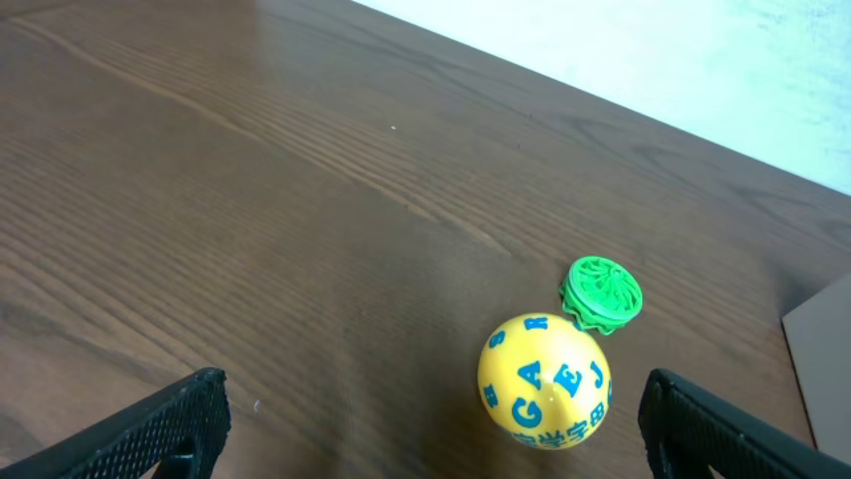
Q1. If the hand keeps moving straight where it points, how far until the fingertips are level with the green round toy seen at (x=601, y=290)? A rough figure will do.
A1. Around 0.17 metres.

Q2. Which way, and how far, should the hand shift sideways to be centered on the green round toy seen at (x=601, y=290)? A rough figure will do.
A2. 0.12 metres right.

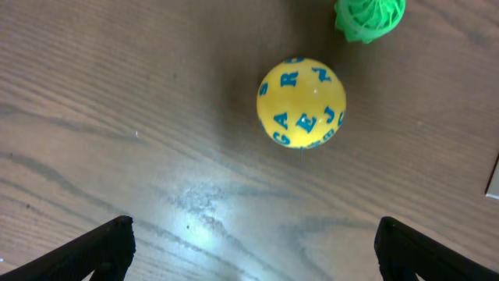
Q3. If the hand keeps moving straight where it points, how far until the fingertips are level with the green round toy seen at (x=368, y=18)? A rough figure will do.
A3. Around 0.15 metres.

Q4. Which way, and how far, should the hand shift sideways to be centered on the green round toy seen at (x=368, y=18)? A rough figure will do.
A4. 0.09 metres right.

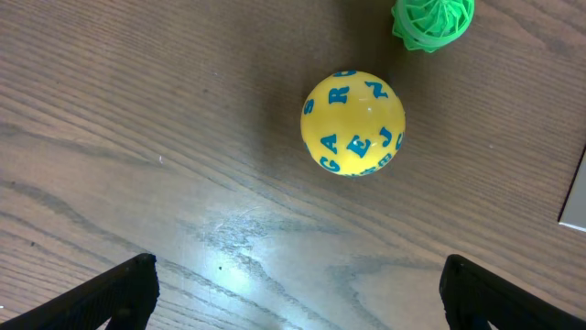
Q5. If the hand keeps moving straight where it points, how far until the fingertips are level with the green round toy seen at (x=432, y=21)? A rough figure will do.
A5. Around 0.15 metres.

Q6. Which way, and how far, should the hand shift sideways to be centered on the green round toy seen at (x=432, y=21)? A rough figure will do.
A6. 0.09 metres right.

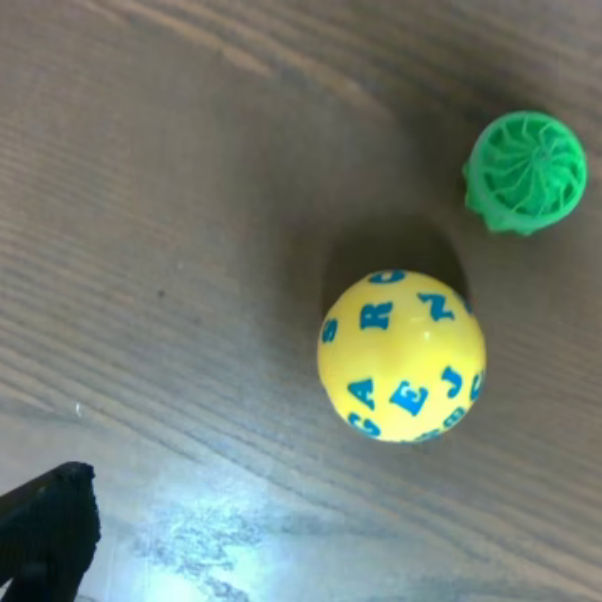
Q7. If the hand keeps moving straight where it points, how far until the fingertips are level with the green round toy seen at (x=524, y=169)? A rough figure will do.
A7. Around 0.16 metres.

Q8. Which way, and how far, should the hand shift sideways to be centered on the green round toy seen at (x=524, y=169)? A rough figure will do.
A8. 0.08 metres right.

